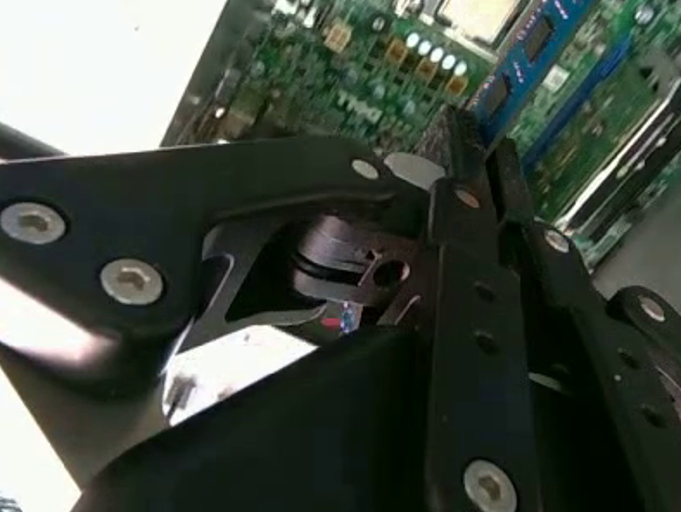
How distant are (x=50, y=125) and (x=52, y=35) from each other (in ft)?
0.106

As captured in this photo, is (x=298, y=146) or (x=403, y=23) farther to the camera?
(x=403, y=23)

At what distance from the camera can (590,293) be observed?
4.50 inches

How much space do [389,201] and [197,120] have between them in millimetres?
250

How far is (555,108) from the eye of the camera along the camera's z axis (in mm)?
359

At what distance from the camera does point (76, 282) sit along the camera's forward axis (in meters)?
0.076

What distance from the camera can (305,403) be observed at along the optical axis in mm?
76

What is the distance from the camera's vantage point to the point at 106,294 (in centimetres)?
7.6

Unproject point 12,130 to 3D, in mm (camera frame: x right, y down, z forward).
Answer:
(-110, -43, 242)

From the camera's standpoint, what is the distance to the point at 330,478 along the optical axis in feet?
0.229

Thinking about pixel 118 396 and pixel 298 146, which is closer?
pixel 118 396

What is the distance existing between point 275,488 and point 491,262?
0.185ft

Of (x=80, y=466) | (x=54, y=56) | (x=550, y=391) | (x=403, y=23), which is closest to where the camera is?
(x=80, y=466)

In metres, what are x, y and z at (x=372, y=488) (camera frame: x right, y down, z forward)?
(0.003, 0.023, 0.070)

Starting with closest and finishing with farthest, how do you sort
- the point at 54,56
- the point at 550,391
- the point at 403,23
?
the point at 550,391, the point at 54,56, the point at 403,23

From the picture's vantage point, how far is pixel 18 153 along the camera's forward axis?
24.3cm

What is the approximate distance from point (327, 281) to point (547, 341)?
36 millimetres

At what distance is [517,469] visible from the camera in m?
0.071

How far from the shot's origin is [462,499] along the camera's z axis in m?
0.065

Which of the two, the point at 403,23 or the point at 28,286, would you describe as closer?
the point at 28,286

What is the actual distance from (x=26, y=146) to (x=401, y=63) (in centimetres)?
18.8

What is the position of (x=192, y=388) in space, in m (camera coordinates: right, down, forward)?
(-0.107, 0.096, 0.528)

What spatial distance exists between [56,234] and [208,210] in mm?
20
